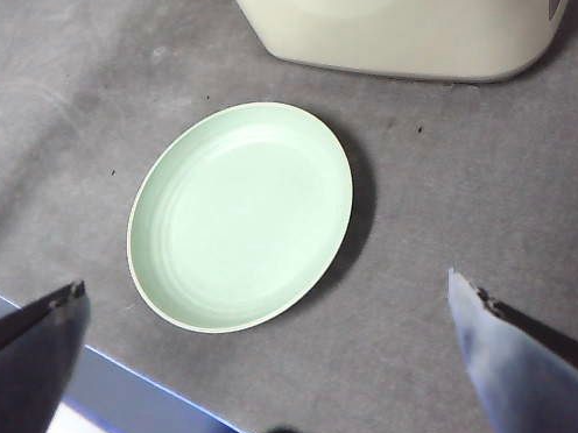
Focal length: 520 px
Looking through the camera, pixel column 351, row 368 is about 357 mm away.
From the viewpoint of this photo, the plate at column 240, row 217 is 430 mm away.
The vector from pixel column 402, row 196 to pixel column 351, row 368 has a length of 128 mm.
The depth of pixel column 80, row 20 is 646 mm.
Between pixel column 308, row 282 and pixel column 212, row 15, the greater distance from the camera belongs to pixel column 212, row 15.
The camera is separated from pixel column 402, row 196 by 390 mm.
